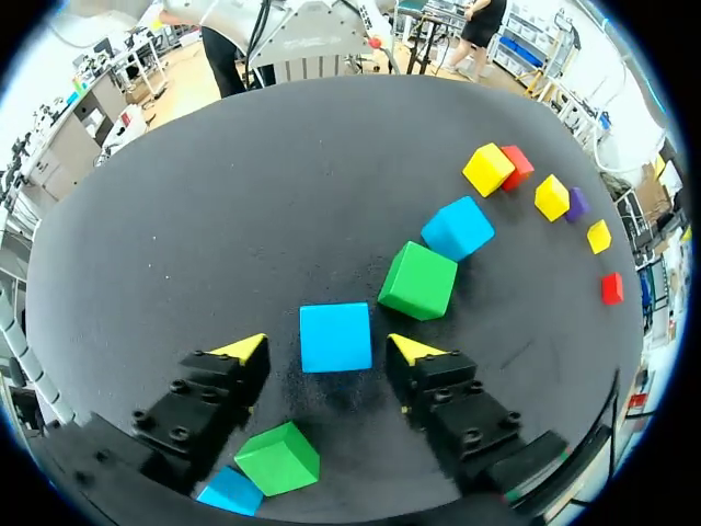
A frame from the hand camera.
**How far apart are the surface at column 389, row 329 and the surface at column 187, row 212 in real space, point to point? A rough figure will do.**
Roughly 0.16 meters.

**How far apart are the surface at column 432, row 204 and the surface at column 441, row 237 in real space, point to point? A rough figure will do.**
Roughly 0.04 meters.

**How far apart are the surface at column 259, row 422 and the surface at column 309, row 260 in real space, point to point? A rough figure will do.**
Roughly 0.10 meters.

**Give me the range from the camera to the surface at column 187, row 212. A rough figure will do.**
Roughly 0.15 meters.

**is the surface at column 202, row 163 nearer to camera compared to the surface at column 309, row 260
True or false?**
False.

**distance from camera to the surface at column 389, row 329? A rough figure will do.**
Roughly 0.13 meters.

**Could you check which is nearer to the camera, the surface at column 259, row 422 or the surface at column 432, row 204?**
The surface at column 259, row 422.

**Is it more than 0.07 meters from the camera to the surface at column 441, row 237? True or false?**
True.

